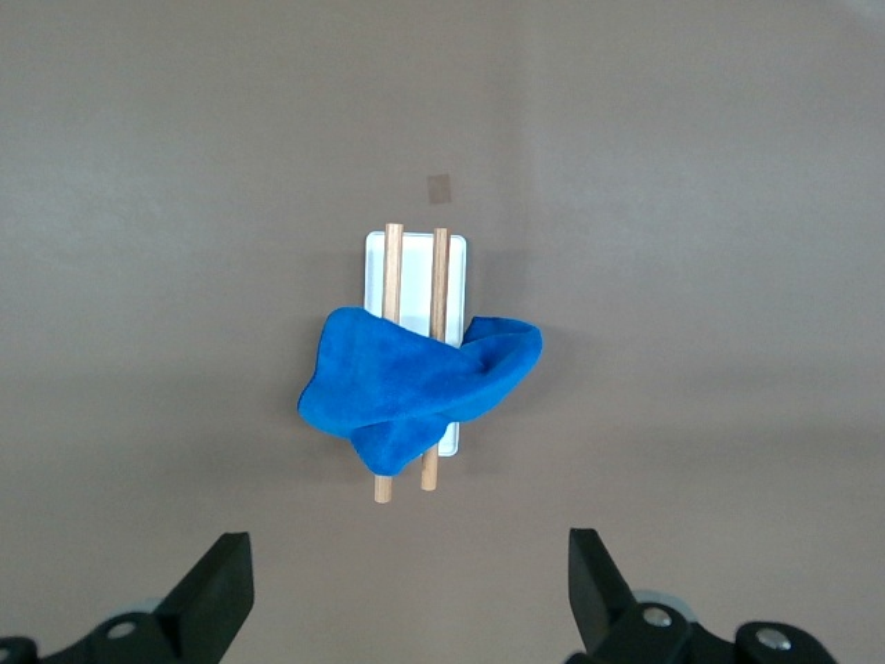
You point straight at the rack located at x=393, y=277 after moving 3.4 cm to the left and 8.7 cm up.
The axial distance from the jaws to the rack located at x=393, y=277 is 28.7 cm.
